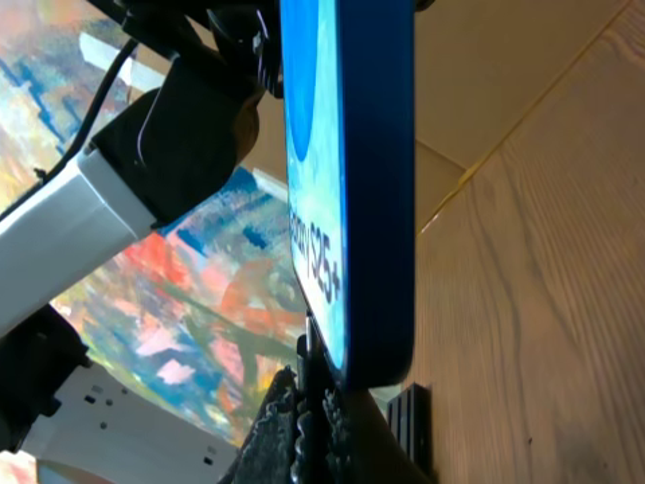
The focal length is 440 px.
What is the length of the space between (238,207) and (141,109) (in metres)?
0.69

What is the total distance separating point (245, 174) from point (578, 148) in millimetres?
557

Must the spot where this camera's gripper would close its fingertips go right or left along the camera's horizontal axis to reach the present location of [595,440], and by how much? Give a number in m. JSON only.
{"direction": "right", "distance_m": 0.202}

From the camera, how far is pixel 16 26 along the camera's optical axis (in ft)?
2.48

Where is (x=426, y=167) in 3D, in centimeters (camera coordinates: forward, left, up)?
(76.6, -18.0, 13.0)

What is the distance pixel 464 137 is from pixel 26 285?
2.154ft

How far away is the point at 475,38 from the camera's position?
64.0 cm

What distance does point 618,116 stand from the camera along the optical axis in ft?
1.59

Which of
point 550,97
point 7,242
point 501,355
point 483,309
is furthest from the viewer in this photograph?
point 550,97

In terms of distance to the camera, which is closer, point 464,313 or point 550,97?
point 464,313

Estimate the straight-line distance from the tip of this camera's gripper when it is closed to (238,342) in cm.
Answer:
109.7

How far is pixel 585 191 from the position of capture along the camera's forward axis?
472mm

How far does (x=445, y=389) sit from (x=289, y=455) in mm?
500

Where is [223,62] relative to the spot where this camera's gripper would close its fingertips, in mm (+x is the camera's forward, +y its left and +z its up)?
(122, 45, 125)

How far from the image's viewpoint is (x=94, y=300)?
45.58 inches

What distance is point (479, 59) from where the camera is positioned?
656mm

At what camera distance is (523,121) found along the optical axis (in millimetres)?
690

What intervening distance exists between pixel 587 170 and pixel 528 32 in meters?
0.26

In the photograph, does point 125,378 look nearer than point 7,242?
No

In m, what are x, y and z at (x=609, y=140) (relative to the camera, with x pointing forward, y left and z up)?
(0.481, -0.310, 0.110)

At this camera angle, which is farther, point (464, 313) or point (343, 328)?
point (464, 313)

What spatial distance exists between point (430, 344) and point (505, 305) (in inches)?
5.45

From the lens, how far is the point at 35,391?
0.30 m

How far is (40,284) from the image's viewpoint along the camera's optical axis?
253 mm

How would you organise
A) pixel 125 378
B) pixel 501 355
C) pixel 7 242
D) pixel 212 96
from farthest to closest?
pixel 125 378, pixel 501 355, pixel 7 242, pixel 212 96

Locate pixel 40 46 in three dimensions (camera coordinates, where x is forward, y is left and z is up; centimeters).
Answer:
(76.9, 51.7, 35.9)

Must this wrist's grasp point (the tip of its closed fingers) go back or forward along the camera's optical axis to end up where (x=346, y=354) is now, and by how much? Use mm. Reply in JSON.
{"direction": "back", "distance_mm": 42}
